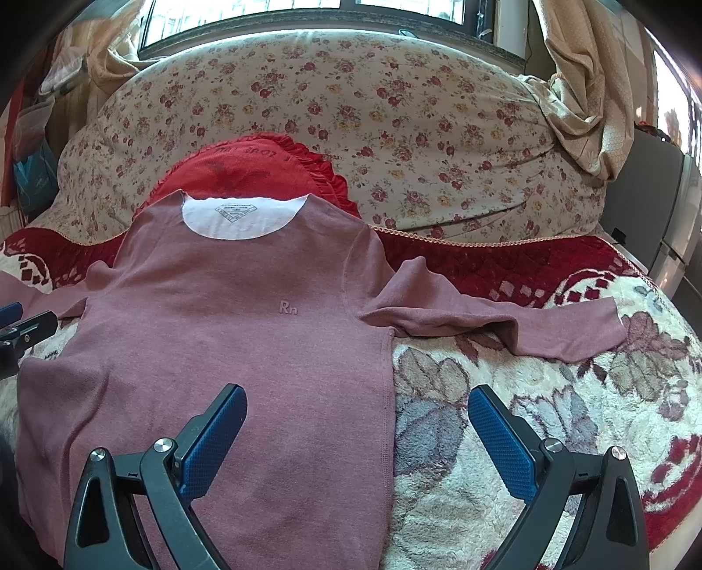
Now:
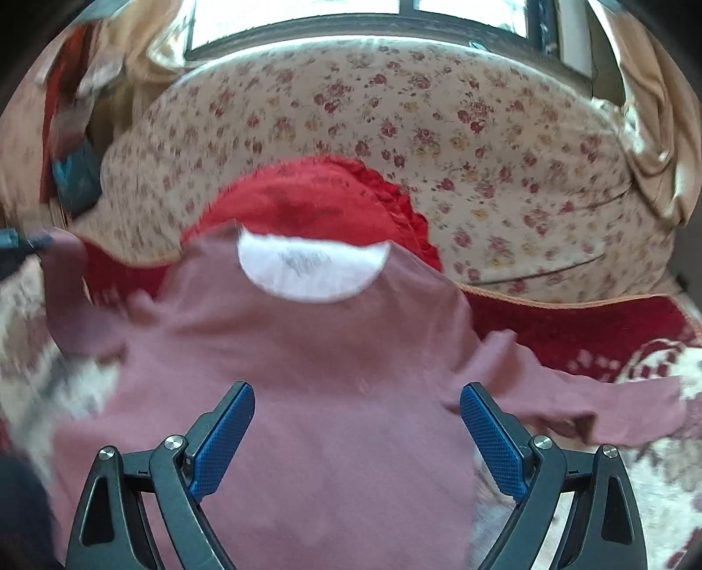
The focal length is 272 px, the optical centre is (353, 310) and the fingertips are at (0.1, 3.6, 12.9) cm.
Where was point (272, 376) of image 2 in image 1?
[210, 305]
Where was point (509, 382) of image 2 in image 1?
[423, 300]
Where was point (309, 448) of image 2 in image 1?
[238, 354]
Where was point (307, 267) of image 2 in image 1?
[238, 216]
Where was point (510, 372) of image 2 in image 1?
[424, 292]
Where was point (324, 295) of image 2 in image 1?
[251, 236]
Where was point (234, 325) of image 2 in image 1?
[178, 268]
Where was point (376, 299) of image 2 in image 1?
[295, 236]
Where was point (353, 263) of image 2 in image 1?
[276, 210]
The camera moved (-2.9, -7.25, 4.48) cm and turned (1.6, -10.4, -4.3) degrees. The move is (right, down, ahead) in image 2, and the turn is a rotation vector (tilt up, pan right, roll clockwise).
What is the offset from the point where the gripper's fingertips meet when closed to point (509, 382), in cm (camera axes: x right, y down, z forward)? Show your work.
Match in image 1: (423, 300)
Lens distortion: too large to triangulate
Depth ≈ 25.2 cm
Right of the camera ≈ 17.0 cm
Down from the camera ≈ 7.9 cm
From the fingertips = (right, down, depth) − fingertips = (17.0, 7.9, 25.2) − (0.1, 3.6, 12.9) = (16.9, 4.3, 12.3) cm
Between the fingers? no
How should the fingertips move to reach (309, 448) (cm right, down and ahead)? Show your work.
Match in image 1: (238, 354)
Lens distortion: too large to triangulate
Depth ≈ 20.0 cm
Right of the camera ≈ -3.5 cm
Down from the camera ≈ 11.3 cm
From the fingertips = (right, down, depth) − fingertips = (-3.5, 11.3, 20.0) − (0.1, 3.6, 12.9) = (-3.6, 7.7, 7.1) cm
Between the fingers? no
